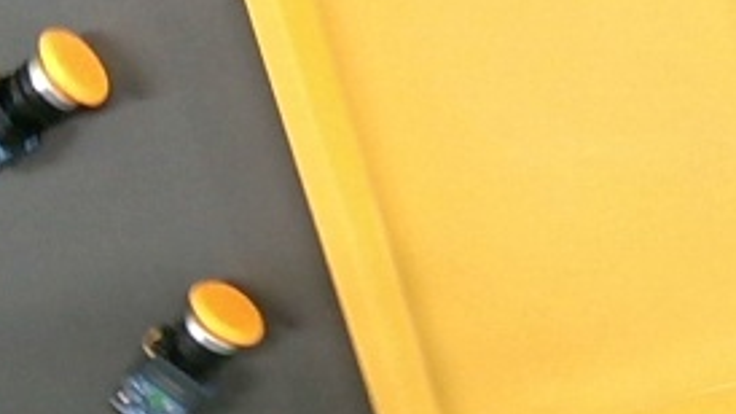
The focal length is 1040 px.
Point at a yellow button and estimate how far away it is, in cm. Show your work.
Location: (71, 65)
Edges: (40, 34), (105, 98)
Size in pixels = √((105 − 40)² + (98 − 34)²) = 91 px
Physical size ≈ 4.0 cm
Distance = focal length × physical size ÷ size in pixels = 1040 × 4.0 ÷ 91 = 45.7 cm
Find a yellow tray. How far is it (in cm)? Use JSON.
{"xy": [560, 25], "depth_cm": 49.2}
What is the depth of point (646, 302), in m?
0.531
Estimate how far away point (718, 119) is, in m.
0.506
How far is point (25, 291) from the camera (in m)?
0.523
